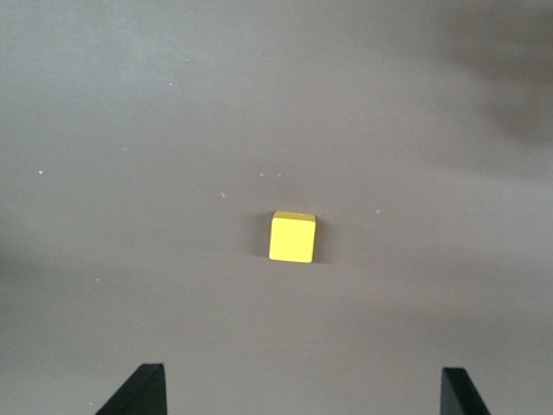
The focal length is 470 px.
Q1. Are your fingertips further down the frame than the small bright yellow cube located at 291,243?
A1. yep

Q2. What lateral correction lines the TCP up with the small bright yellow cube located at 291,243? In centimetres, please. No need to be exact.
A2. 4 centimetres to the left

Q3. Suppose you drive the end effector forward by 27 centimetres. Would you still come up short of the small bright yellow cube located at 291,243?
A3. yep

